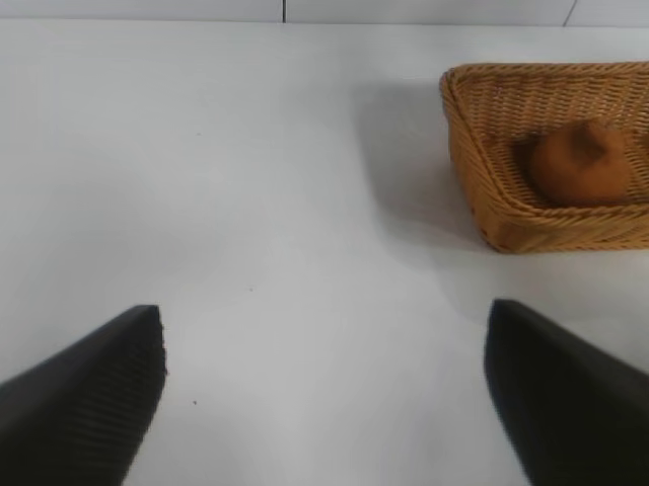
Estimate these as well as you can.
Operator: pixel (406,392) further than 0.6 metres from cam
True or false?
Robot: False
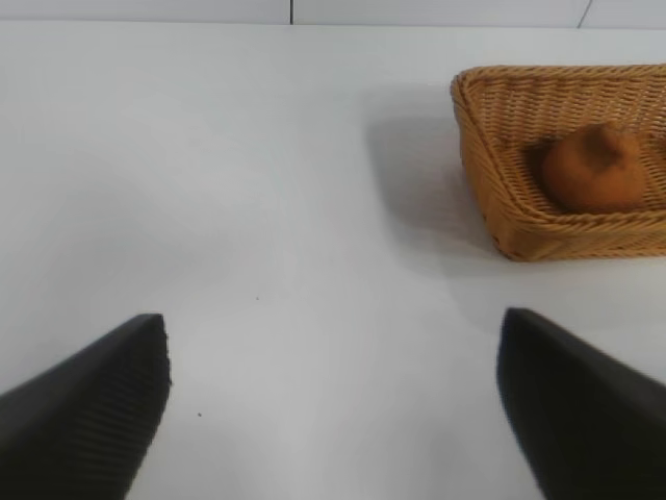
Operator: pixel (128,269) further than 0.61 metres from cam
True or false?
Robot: False
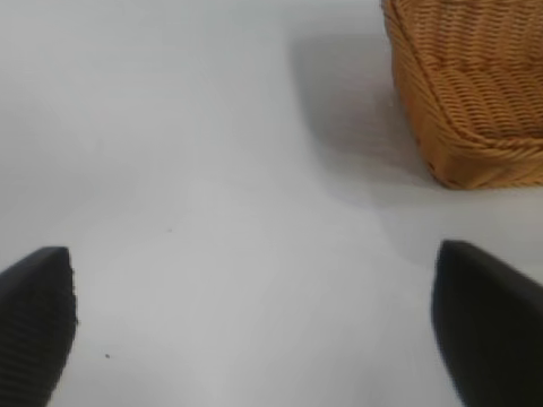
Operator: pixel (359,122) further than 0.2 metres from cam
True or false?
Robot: True
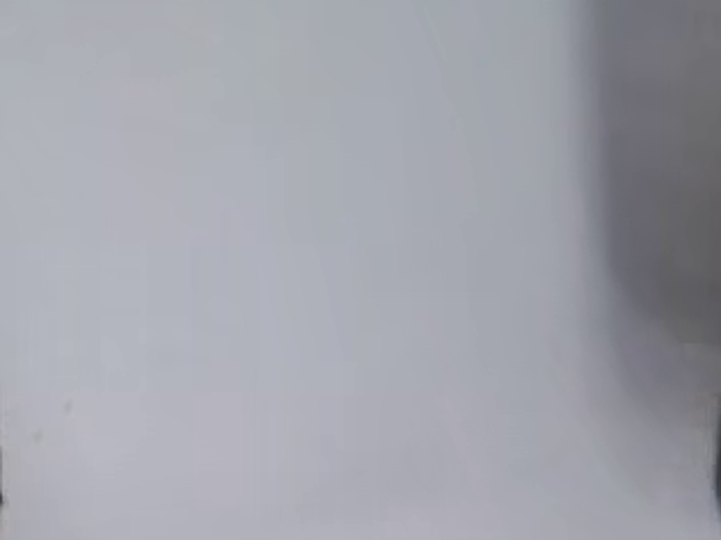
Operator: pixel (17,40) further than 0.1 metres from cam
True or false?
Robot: True
